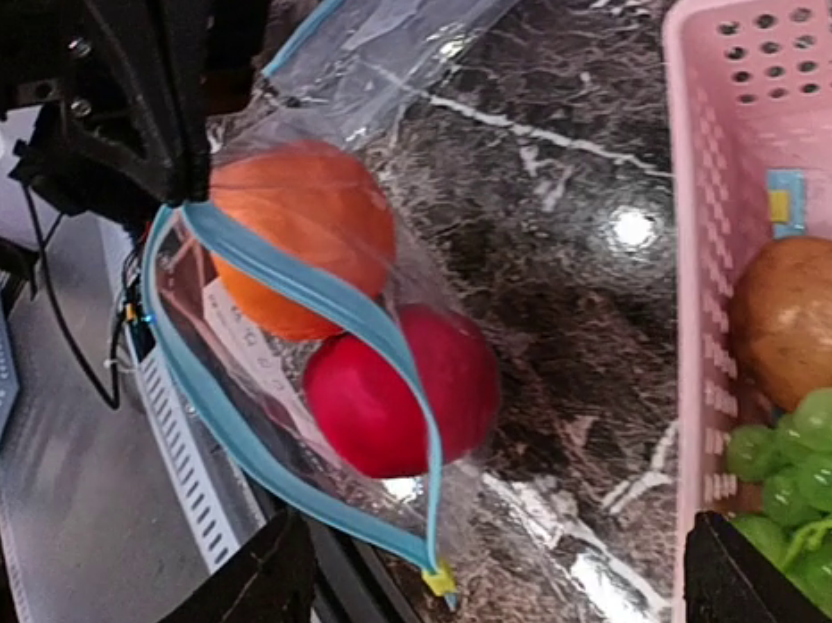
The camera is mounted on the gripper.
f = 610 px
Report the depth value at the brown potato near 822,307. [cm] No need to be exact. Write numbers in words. Eighteen centimetres
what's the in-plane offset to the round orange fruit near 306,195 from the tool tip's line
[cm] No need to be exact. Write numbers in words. Seven centimetres to the left, then one centimetre up
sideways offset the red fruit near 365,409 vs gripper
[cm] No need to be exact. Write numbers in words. Five centimetres to the left
